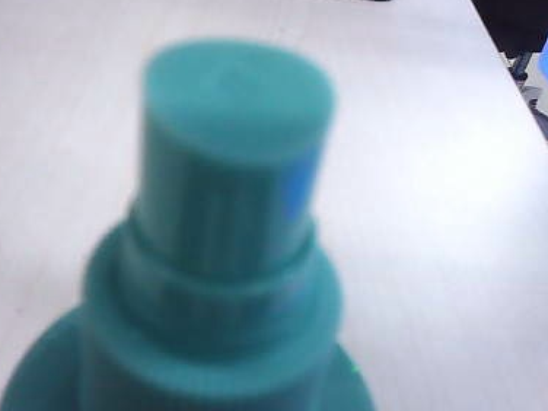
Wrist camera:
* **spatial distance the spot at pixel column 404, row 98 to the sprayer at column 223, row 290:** 22.4 centimeters
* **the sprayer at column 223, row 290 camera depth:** 5.8 centimeters
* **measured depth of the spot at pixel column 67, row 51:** 25.8 centimeters
